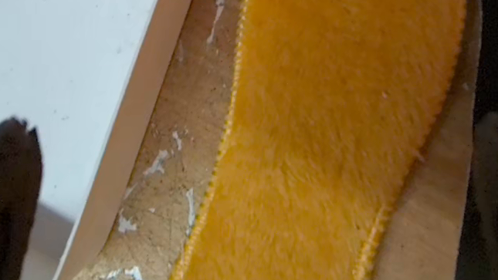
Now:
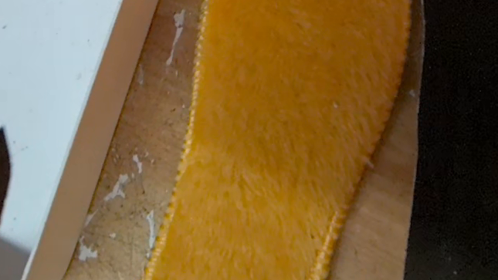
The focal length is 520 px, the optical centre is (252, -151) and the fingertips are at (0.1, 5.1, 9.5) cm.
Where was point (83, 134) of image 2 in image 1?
[124, 111]
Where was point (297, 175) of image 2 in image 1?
[343, 163]
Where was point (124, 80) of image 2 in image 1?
[165, 56]
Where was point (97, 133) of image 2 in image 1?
[138, 109]
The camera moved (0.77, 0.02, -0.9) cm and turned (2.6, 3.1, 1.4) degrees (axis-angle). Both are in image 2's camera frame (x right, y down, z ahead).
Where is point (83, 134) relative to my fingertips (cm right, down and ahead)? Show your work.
Same point in image 1: (124, 111)
Lens distortion: small
Corrected for the turn = (124, 111) rotated by (-2.6, -3.1, -1.4) degrees = (97, 149)
Shift in y = 149 − 134 = 15 px
Pixels from centre = 149 − (-151) = 300 px
Depth = (focal length × move down − pixels from centre × move ahead) / shift = (520 × 0.02 − 300 × (-0.9)) / 15 = (10.4 − (-270)) / 15 = 280.4 / 15 = 18.7 cm
Right of the camera ≈ -6.1 cm
Down from the camera ≈ 9.6 cm
From the fingertips = (right, down, depth) − fingertips = (-6.1, 9.6, 18.7) − (0.1, 5.1, 9.5) = (-6.2, 4.5, 9.2) cm
Between the fingers? no
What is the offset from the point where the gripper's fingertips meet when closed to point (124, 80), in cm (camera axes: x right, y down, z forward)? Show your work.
Same point in image 1: (165, 56)
Lens distortion: small
Corrected for the turn = (165, 56) rotated by (-2.6, -3.1, -1.4) degrees = (139, 89)
Shift in x = 139 − 124 = 15 px
Pixels from centre = 139 − 252 = -113 px
Depth = (focal length × move right − pixels from centre × move ahead) / shift = (520 × 0.77 − (-113) × (-0.9)) / 15 = (400.4 − 101.7) / 15 = 298.7 / 15 = 19.9 cm
Right of the camera ≈ -4.9 cm
Down from the camera ≈ 8.3 cm
From the fingertips = (right, down, depth) − fingertips = (-4.9, 8.3, 19.9) − (0.1, 5.1, 9.5) = (-5.0, 3.2, 10.4) cm
Between the fingers? no
